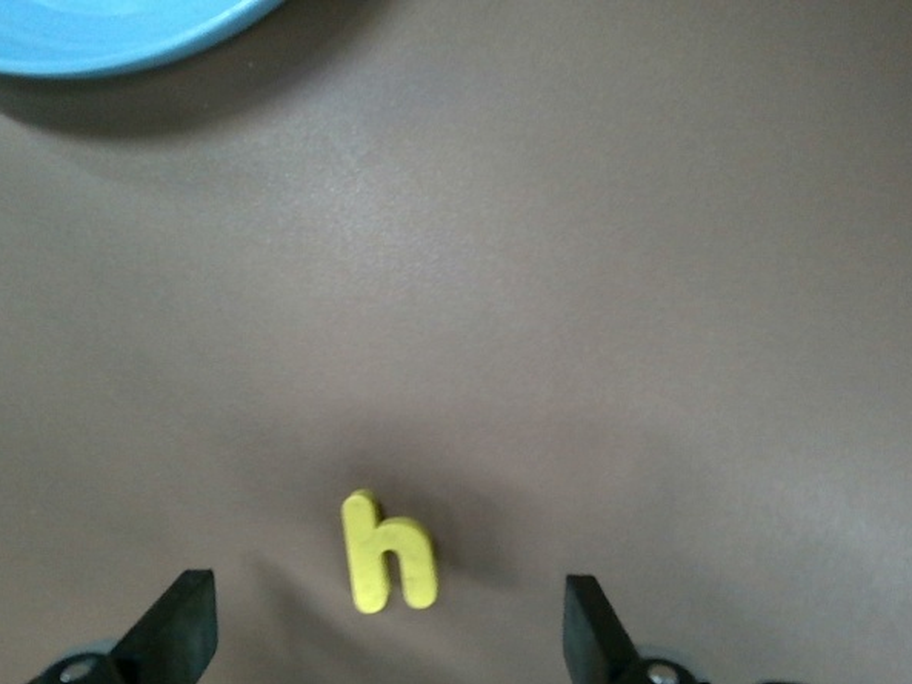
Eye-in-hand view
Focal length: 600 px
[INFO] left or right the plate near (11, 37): left
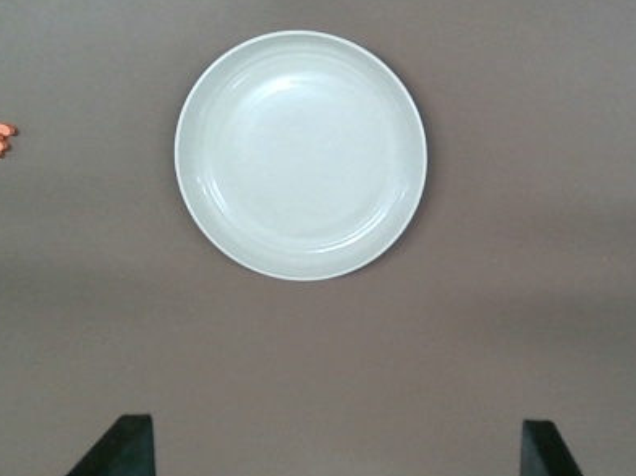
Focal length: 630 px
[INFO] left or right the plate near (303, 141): left
